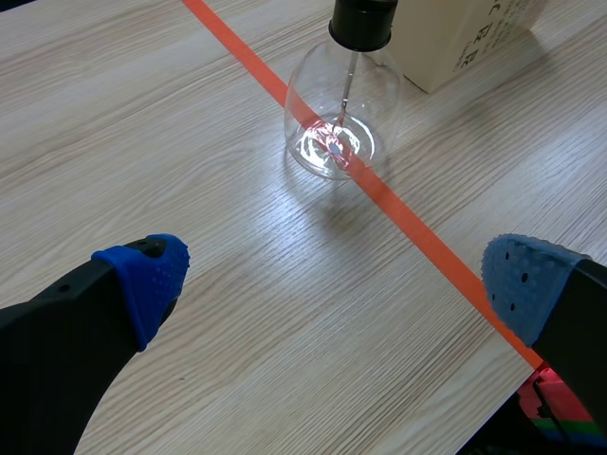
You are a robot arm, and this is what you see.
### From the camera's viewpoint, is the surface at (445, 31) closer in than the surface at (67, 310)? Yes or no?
No.

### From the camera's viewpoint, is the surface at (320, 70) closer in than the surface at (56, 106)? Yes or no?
Yes.

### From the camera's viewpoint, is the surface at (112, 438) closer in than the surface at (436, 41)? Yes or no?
Yes.

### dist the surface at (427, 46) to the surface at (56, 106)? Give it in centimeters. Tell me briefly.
~34.9 centimetres

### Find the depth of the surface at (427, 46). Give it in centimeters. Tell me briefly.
Estimated at 33.8 centimetres.

